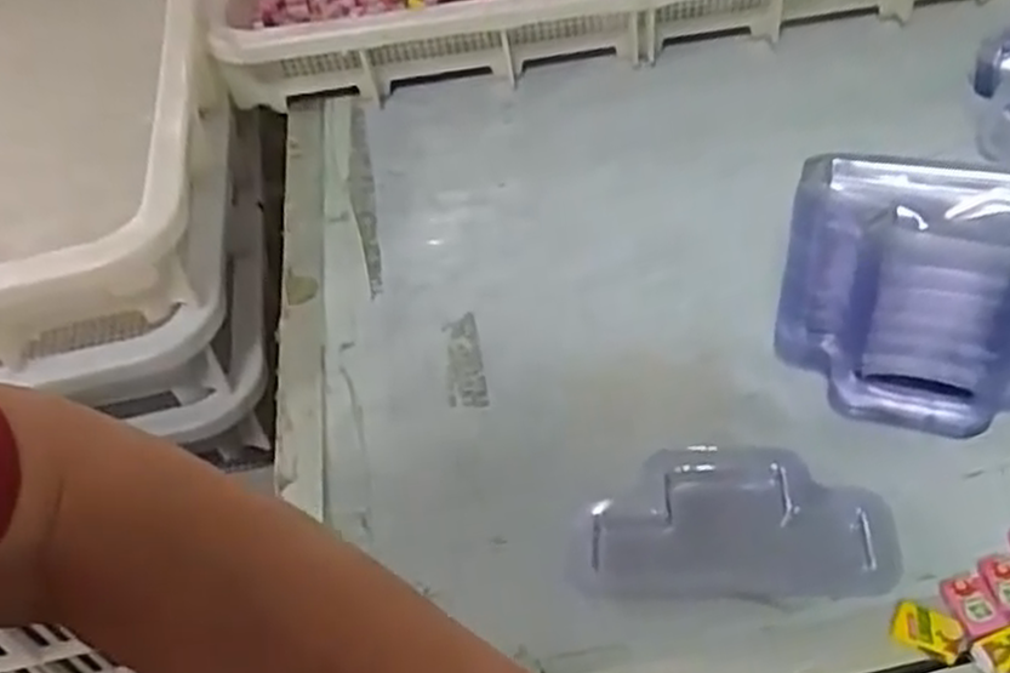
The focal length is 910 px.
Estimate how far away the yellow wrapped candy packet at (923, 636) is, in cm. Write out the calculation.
Opposite edges: (892, 613), (966, 649)
Physical size ≈ 3.3 cm
Apparent size = √((966 - 892)² + (649 - 613)²) = 82 px
Depth = focal length · physical size / apparent size = 910 · 3.3 / 82 = 36.6 cm
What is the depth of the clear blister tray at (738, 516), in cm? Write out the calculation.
Opposite edges: (577, 531), (896, 531)
Physical size ≈ 14.4 cm
Apparent size = 896 - 577 = 319 px
Depth = focal length · physical size / apparent size = 910 · 14.4 / 319 = 41.1 cm
